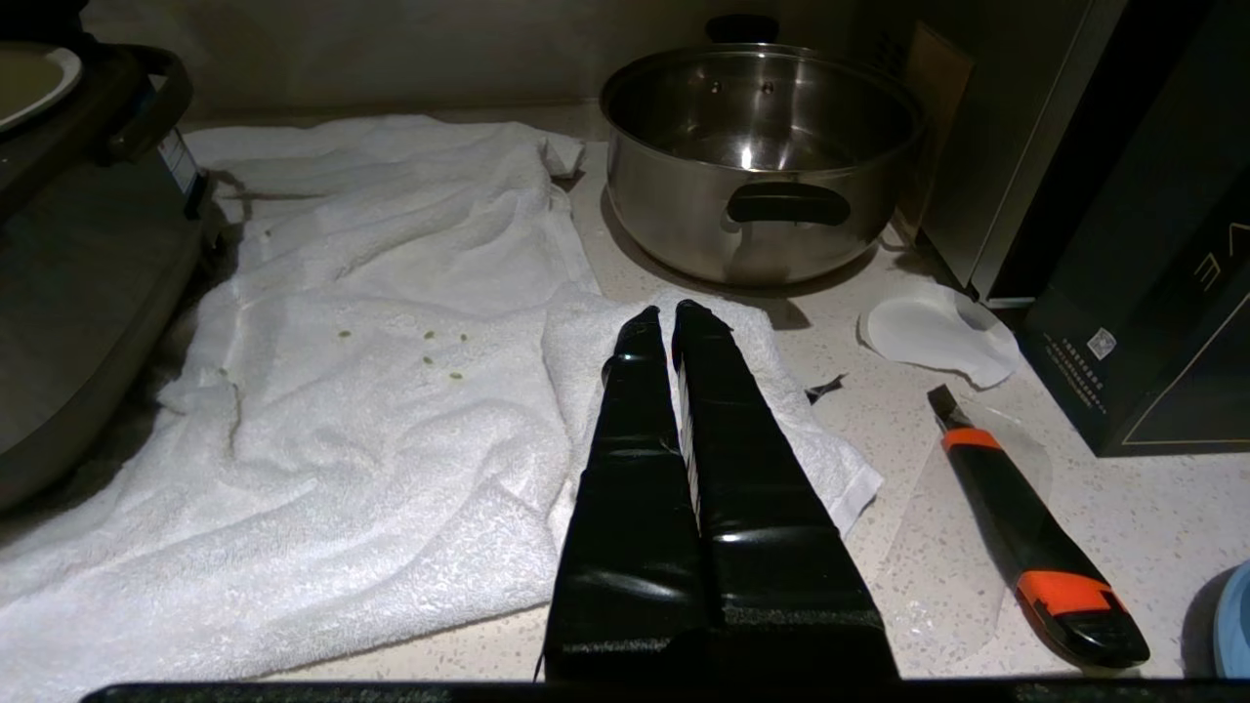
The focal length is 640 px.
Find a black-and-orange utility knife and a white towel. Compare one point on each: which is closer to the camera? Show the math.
Black-and-orange utility knife: at (1074, 608), depth ≈ 30.5 cm
White towel: at (327, 518), depth ≈ 34.8 cm
Comparison: 30.5 < 34.8
Closer to the camera: black-and-orange utility knife
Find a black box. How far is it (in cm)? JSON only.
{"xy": [1135, 335], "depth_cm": 37.6}
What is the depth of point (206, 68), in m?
0.66
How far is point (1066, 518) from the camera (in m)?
0.37
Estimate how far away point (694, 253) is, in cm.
48.5
